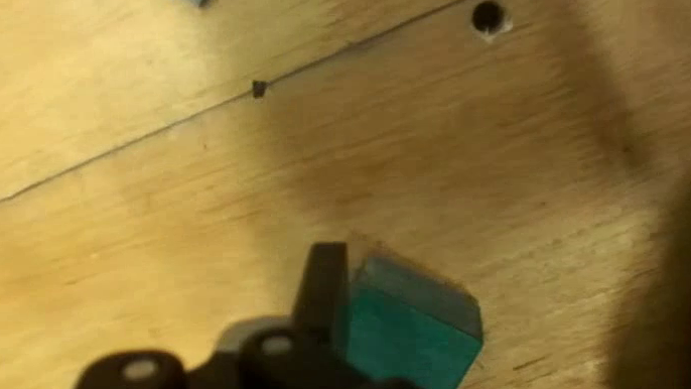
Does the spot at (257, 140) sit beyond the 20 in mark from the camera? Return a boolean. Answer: false
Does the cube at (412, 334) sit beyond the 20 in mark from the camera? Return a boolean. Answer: false
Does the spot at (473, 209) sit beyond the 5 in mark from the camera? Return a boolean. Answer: true
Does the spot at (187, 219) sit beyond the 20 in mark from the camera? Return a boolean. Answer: false
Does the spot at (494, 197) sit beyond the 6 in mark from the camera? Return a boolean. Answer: true
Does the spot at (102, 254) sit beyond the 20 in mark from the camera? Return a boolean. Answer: false
